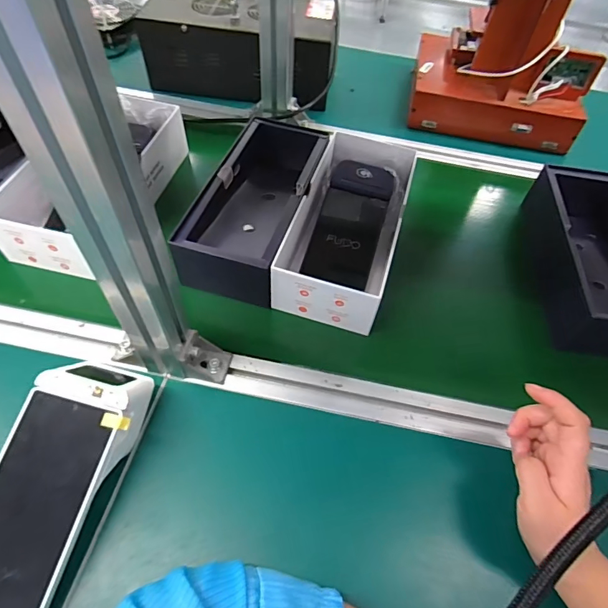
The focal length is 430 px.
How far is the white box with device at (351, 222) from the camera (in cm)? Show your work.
Opposite edges: (368, 138), (316, 321)
Physical span: about 23.7 cm
Apparent span = sqrt((368 - 316)^2 + (321 - 138)^2) = 190 px
Depth = focal length * physical span / apparent span = 430 * 23.7 / 190 = 53.6 cm
